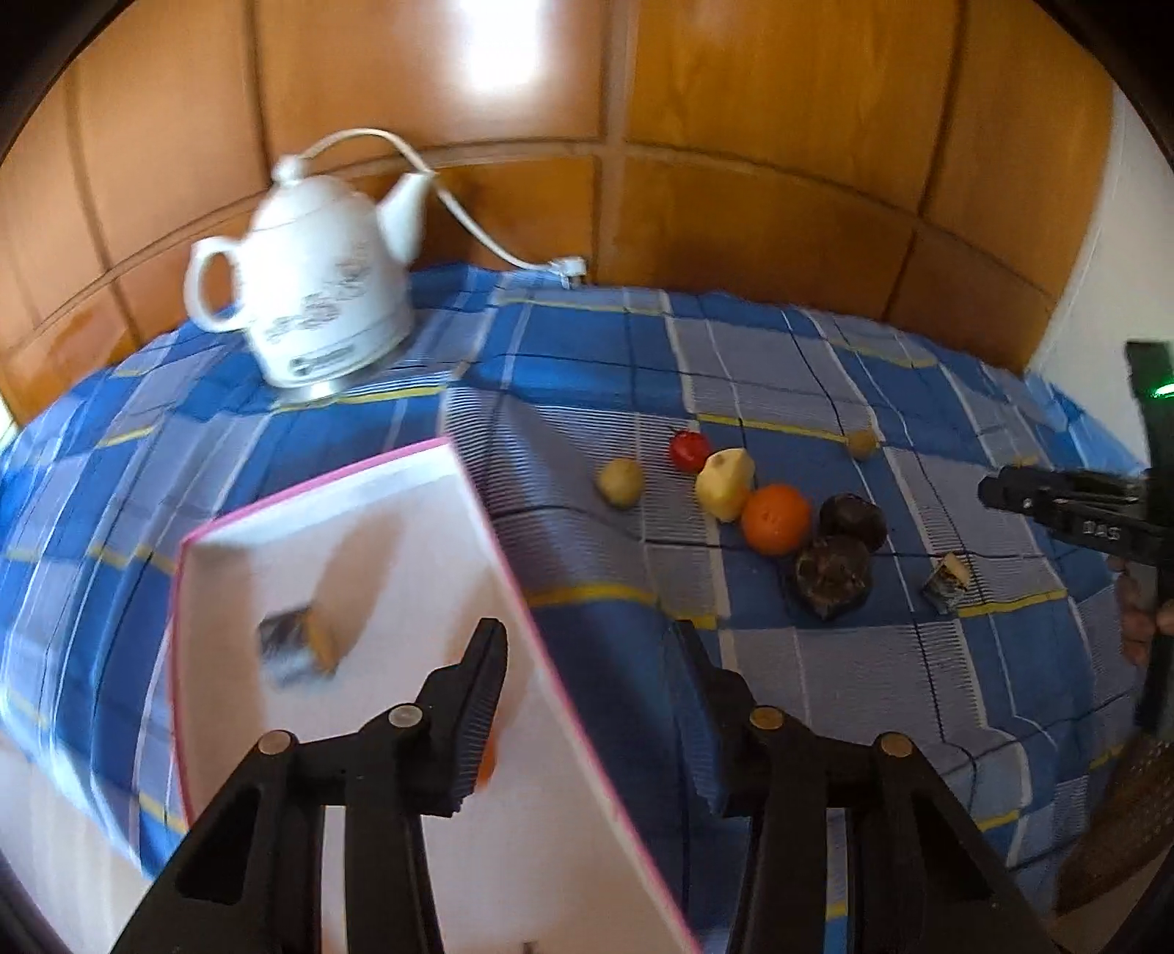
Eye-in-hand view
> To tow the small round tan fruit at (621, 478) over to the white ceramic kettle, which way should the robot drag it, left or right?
left
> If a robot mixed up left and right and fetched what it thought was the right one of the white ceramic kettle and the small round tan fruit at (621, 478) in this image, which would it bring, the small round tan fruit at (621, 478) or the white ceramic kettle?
the white ceramic kettle
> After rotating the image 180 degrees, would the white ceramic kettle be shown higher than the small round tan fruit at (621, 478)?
no
